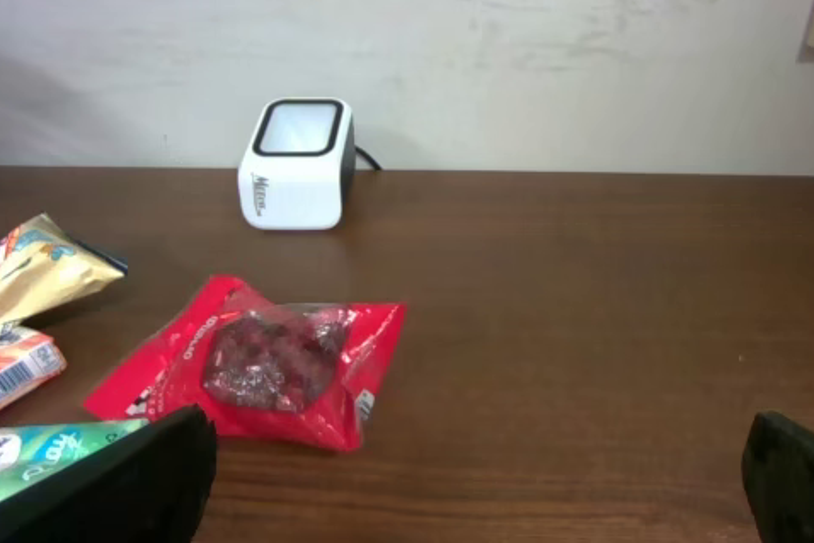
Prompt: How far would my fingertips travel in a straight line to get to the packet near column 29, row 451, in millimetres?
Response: The fingertips are 273 mm from the packet near column 29, row 451.

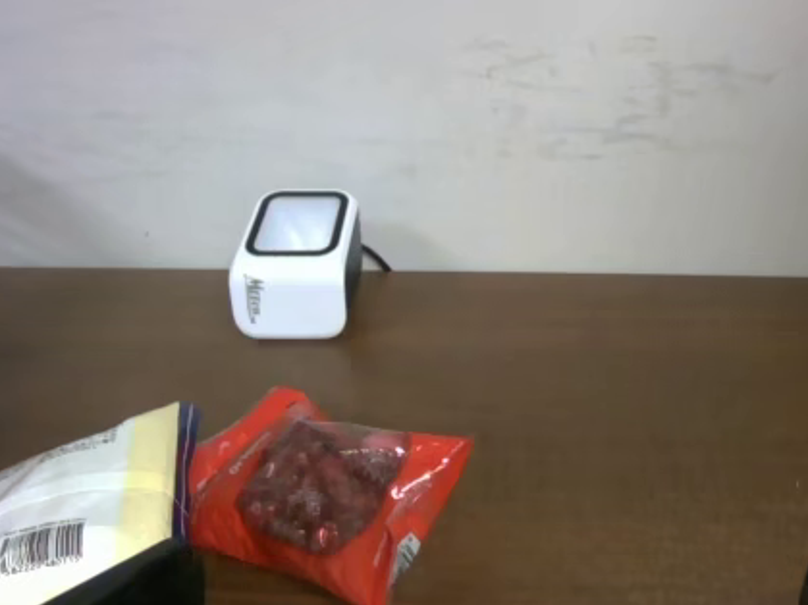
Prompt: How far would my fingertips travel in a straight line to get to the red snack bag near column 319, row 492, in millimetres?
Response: The fingertips are 218 mm from the red snack bag near column 319, row 492.

